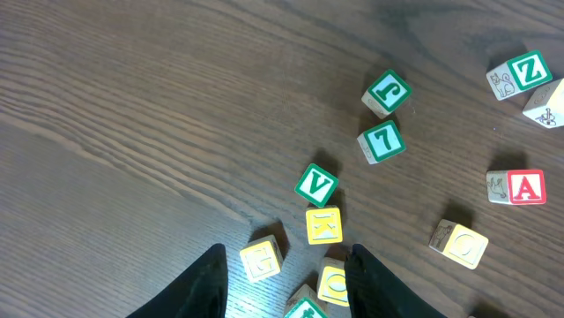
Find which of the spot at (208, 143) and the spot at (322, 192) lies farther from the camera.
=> The spot at (208, 143)
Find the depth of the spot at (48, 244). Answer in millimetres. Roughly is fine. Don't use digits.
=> Three hundred seven millimetres
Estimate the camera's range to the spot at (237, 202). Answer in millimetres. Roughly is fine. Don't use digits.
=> Two hundred ninety-three millimetres
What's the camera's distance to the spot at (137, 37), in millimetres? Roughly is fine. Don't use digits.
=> Three hundred sixteen millimetres
